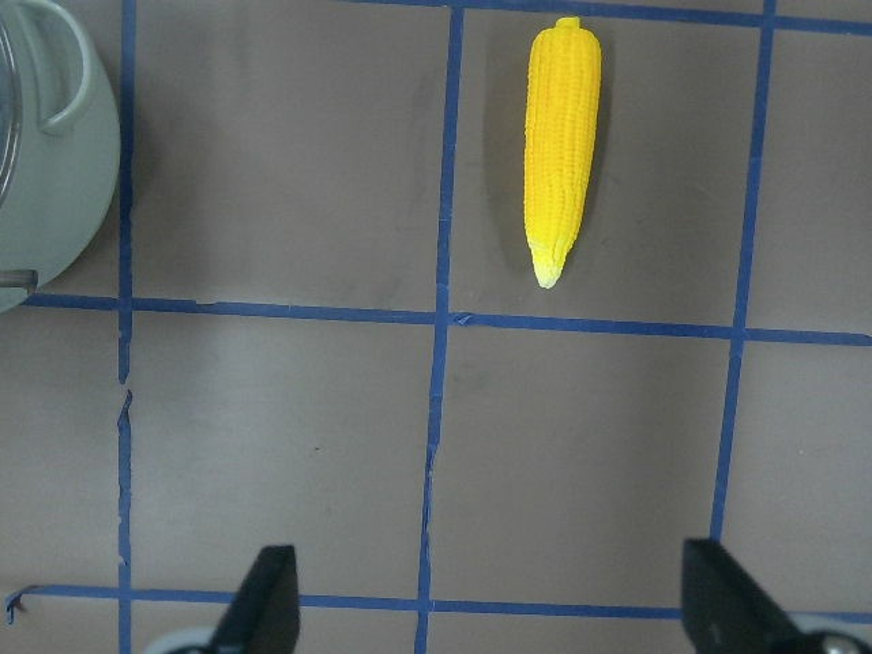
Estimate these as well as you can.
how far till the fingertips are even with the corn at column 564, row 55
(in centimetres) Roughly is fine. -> 30 centimetres
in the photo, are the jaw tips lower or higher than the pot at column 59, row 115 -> lower
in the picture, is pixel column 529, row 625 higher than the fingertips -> no
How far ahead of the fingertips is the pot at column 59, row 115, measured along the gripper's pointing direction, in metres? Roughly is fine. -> 0.21 metres
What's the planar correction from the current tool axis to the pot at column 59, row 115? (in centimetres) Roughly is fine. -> left 23 centimetres / up 16 centimetres
